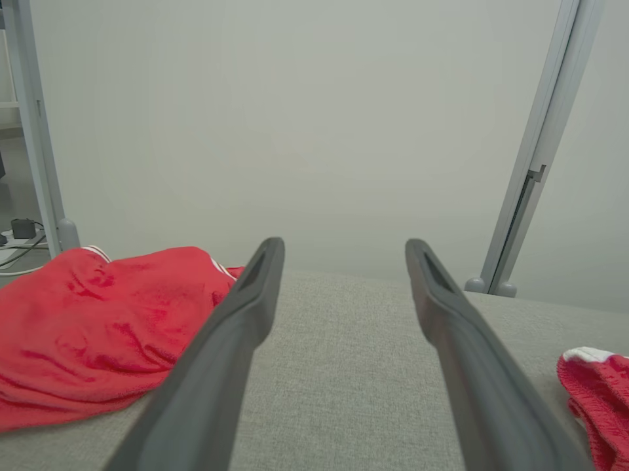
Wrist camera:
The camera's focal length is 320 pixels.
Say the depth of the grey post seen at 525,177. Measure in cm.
~58.3 cm
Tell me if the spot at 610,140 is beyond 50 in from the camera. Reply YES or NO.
NO
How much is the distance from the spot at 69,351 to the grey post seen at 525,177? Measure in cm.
~70.3 cm
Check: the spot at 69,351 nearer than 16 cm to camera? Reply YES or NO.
NO
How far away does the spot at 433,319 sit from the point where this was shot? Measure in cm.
~7.6 cm
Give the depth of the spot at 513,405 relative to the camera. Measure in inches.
~2.1 in
